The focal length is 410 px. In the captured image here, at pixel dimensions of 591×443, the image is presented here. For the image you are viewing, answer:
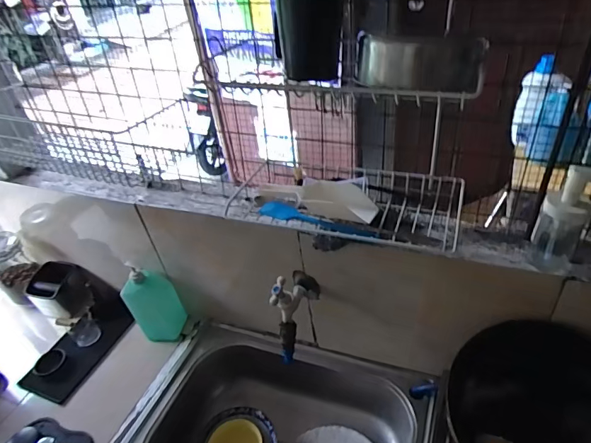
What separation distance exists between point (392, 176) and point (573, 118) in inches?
10.61

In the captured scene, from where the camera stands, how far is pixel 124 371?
1.052m

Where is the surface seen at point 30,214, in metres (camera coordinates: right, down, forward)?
(-0.739, -0.021, 1.199)

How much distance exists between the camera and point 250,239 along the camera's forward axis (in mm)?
1208

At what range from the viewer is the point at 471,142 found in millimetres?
632

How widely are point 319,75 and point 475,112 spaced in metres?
0.238

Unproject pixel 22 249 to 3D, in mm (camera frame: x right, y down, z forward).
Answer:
(-756, 78, 1193)

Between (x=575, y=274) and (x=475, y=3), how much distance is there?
415 mm

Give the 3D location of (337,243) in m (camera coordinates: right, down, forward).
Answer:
(0.072, 0.037, 0.698)

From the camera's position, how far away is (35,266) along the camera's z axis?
1.218 m

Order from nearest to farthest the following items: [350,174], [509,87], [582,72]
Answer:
[582,72]
[509,87]
[350,174]

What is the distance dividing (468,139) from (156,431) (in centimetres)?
84.7

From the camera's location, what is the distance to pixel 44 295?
1217 millimetres

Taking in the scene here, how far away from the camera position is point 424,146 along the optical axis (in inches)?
25.71

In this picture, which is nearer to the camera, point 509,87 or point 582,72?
point 582,72

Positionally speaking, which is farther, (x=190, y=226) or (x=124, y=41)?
(x=190, y=226)

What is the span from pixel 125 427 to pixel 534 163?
3.075 feet

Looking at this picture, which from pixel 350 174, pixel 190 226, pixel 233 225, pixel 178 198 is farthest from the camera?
pixel 233 225

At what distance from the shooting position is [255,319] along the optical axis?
40.61 inches

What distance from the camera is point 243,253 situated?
1.205m

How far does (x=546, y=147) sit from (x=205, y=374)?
0.866 m

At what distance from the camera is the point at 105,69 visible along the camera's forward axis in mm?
824

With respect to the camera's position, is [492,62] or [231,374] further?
[231,374]
